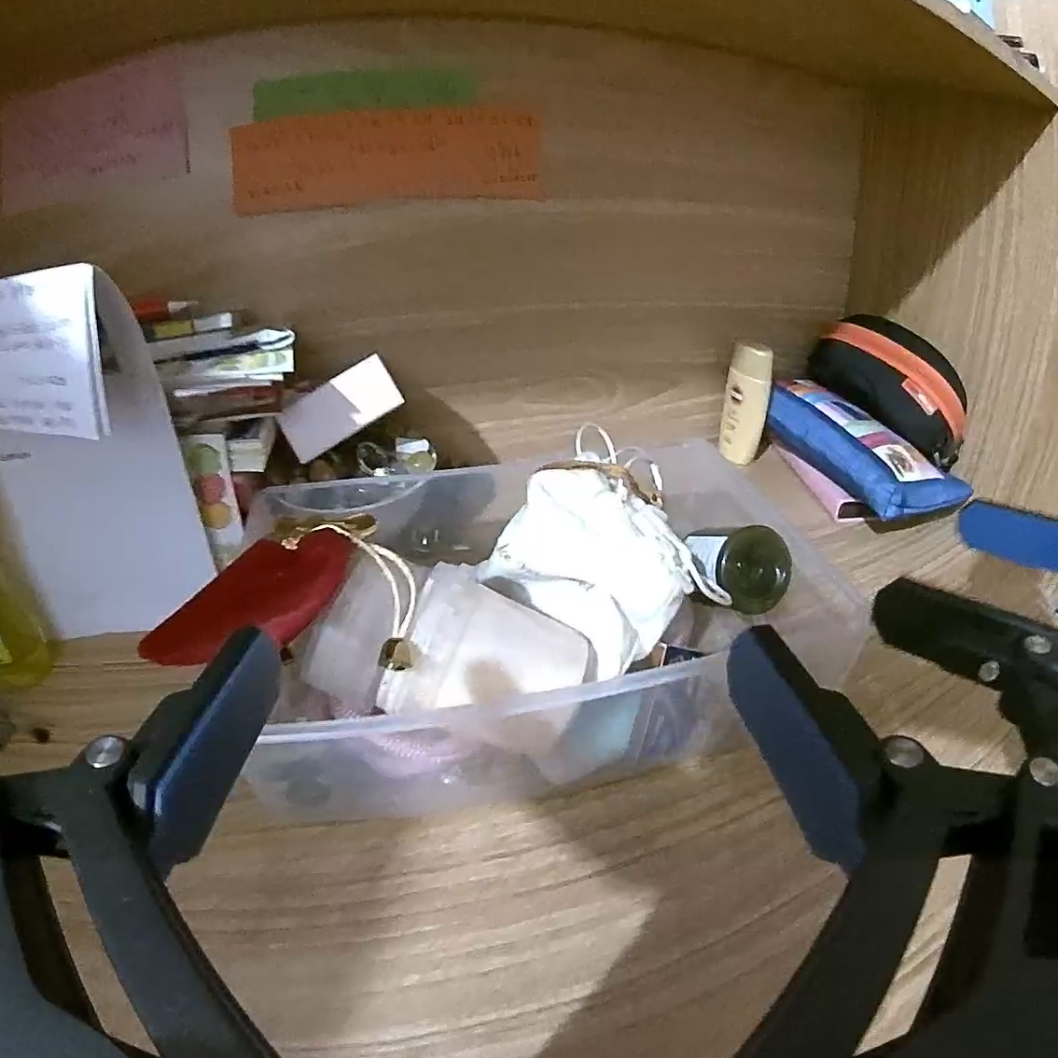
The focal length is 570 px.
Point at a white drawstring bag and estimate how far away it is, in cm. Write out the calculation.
Pixel: (591, 551)
Edge pixels: (527, 487), (674, 615)
Span in pixels = √((674 − 527)² + (615 − 487)²) = 195 px
True span ≈ 8.0 cm
Distance from the camera = focal length × true span ÷ span in pixels = 570 × 8.0 ÷ 195 = 23.4 cm
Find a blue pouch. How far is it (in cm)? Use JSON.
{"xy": [819, 425], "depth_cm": 39.7}
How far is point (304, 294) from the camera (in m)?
0.353
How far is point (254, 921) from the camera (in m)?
0.151
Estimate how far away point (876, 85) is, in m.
0.339
